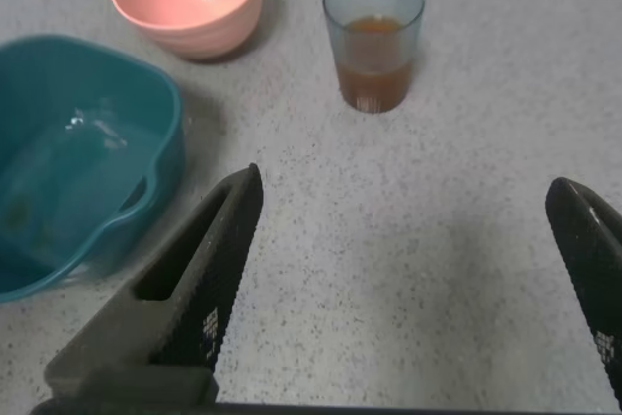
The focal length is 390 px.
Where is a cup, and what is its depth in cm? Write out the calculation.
Position in the image: (373, 42)
Edges: (331, 47), (416, 47)
Size in the image = 416 - 331 = 85 px
True size ≈ 7.3 cm
Distance from the camera = focal length × true size / size in the image = 390 × 7.3 / 85 = 33.5 cm
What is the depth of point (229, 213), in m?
0.10
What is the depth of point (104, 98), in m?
0.37
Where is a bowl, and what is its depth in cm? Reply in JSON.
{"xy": [185, 11], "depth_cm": 44.3}
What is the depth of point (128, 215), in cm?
26.1
